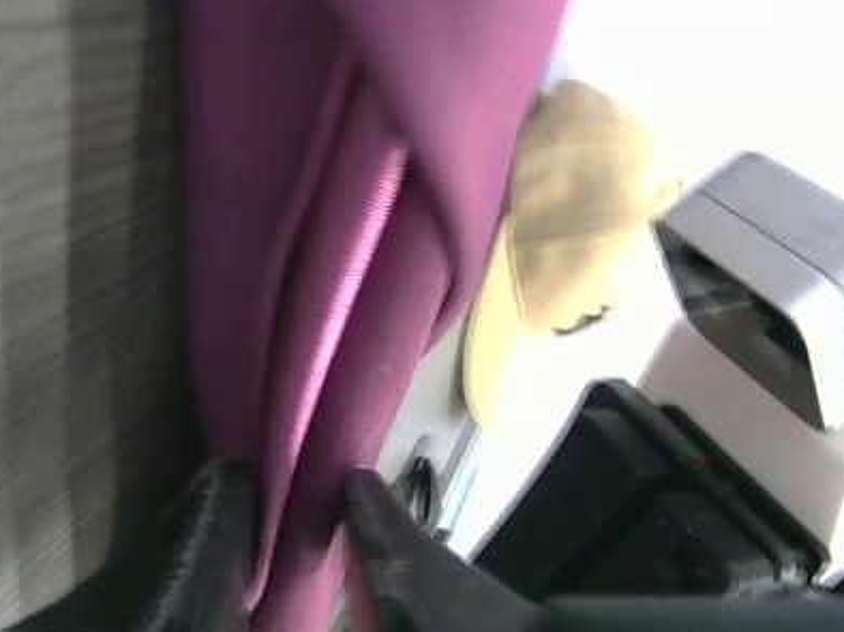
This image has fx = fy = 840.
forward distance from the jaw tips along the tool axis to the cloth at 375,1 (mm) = 45
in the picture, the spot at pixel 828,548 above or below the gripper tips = below
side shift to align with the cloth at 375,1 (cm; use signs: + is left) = -1.3
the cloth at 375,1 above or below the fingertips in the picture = above
